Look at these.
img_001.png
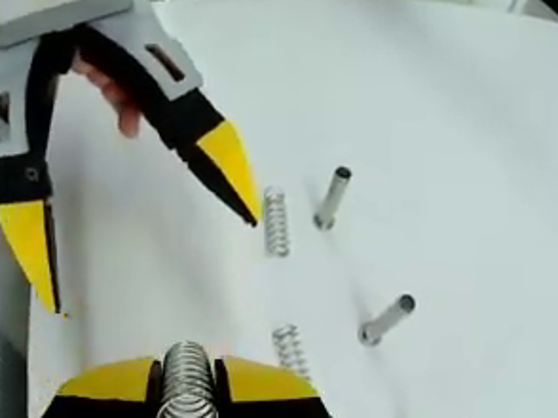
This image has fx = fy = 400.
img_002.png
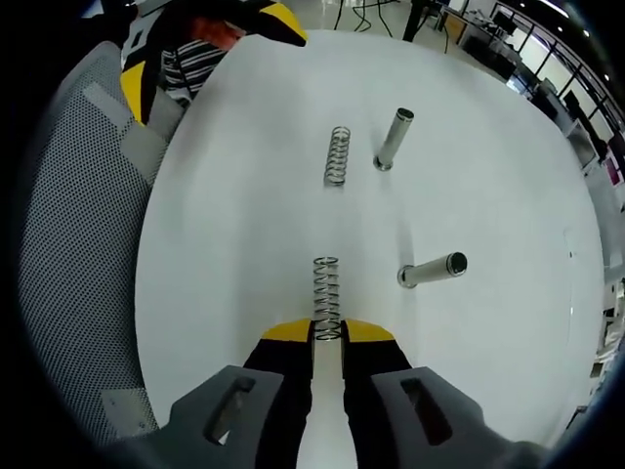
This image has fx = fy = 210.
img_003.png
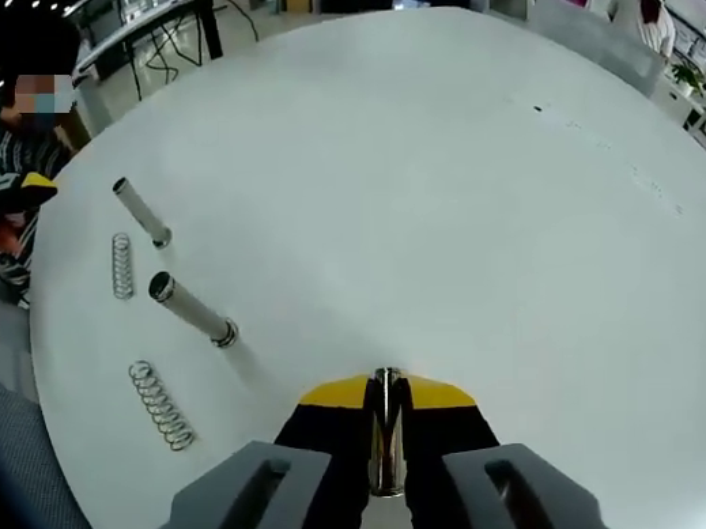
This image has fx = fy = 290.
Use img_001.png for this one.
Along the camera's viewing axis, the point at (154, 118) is 18.3 centimeters out.
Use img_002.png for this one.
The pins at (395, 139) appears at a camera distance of 12.5 centimeters.
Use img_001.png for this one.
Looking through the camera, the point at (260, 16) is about 48.0 centimeters away.
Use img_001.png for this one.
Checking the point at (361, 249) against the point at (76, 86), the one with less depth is the point at (361, 249).
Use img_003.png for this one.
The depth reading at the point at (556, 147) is 20.8 centimeters.
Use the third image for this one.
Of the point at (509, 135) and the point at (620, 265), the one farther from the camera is the point at (509, 135).
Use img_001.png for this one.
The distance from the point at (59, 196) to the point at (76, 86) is 14.7 centimeters.
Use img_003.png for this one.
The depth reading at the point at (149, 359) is 13.3 centimeters.
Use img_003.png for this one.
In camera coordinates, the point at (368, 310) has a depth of 14.2 centimeters.
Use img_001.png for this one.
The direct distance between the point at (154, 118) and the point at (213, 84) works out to 21.8 centimeters.
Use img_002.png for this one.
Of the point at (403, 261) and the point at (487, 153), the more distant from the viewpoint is the point at (487, 153).
